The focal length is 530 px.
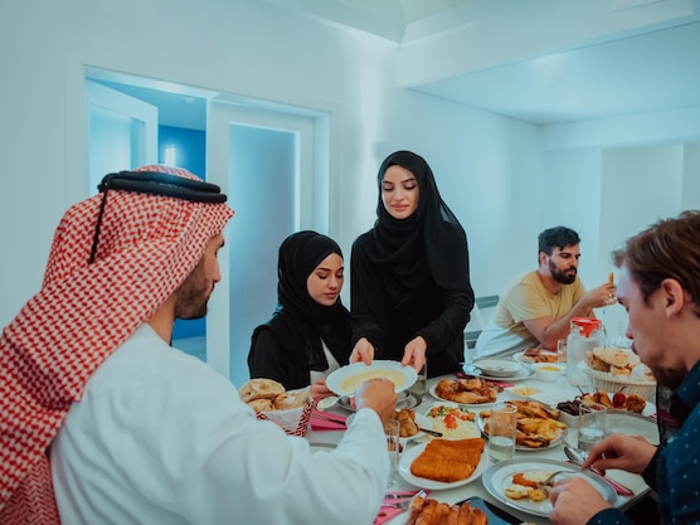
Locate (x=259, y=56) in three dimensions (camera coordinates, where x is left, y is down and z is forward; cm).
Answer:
(59, -135, 346)

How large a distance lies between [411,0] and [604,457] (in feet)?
12.5

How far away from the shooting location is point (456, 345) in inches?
100

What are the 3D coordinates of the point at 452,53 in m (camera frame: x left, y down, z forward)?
(-0.77, -1.57, 3.97)

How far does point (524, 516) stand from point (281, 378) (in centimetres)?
133

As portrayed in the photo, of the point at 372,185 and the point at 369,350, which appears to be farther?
the point at 372,185

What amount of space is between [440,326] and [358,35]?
2665 mm

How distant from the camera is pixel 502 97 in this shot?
15.6 feet

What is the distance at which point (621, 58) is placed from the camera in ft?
11.7

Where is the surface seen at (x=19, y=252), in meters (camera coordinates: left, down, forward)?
(1.63, -0.05, 2.60)

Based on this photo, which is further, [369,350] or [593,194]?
[593,194]

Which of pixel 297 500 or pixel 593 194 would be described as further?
pixel 593 194

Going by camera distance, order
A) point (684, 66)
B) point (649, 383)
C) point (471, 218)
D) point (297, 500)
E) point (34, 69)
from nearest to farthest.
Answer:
point (297, 500) < point (649, 383) < point (34, 69) < point (684, 66) < point (471, 218)

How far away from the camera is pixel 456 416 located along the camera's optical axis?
1.73 metres

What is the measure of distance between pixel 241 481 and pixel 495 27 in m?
3.67

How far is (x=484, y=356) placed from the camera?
143 inches

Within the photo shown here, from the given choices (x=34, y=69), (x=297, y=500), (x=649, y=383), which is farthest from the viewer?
(x=34, y=69)

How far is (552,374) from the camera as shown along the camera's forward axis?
2264 mm

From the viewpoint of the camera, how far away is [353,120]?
4090mm

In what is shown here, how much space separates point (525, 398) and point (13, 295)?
2.42 m

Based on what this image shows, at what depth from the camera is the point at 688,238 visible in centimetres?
109

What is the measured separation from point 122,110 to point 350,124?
163 cm

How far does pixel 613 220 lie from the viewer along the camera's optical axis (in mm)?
6191
